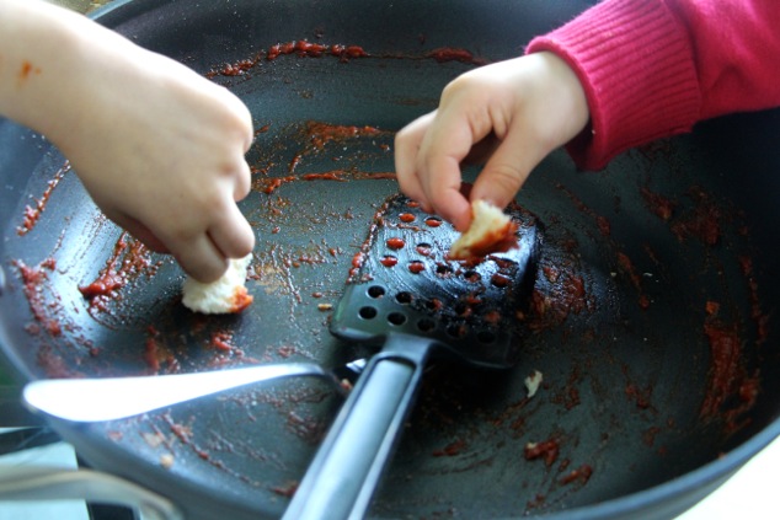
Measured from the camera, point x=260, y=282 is 45.2cm away.
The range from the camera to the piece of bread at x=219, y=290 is 42.9cm.
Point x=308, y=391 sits 41.1cm from the camera.
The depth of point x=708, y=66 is 44.3cm.
